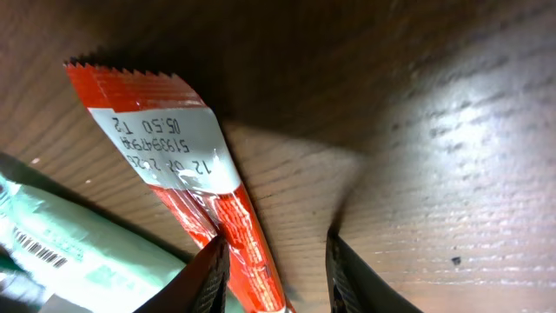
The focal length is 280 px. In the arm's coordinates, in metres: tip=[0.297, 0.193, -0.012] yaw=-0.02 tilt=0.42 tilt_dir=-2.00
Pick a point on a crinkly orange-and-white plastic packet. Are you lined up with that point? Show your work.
Crinkly orange-and-white plastic packet: pixel (151, 113)
Where the gripper would land: (278, 240)
Error right in the image ~ -0.028 m
Error up in the image ~ 0.054 m
Image right, in the arm's axes = (cos(yaw), sin(yaw)) = (cos(-0.02), sin(-0.02)) = (1.000, -0.020)
Image up, in the arm's axes = (-sin(yaw), cos(yaw)) = (0.020, 1.000)
Move = error right * image right + error up * image up = -0.028 * (1.000, -0.020) + 0.054 * (0.020, 1.000) = (-0.027, 0.055) m
Goal = tip + move = (0.297, 0.193) + (-0.027, 0.055) = (0.270, 0.248) m
Distance to move = sqrt((-0.027)**2 + 0.055**2) = 0.061 m
Lined up (within 0.02 m)? 0.061 >= 0.02, so no
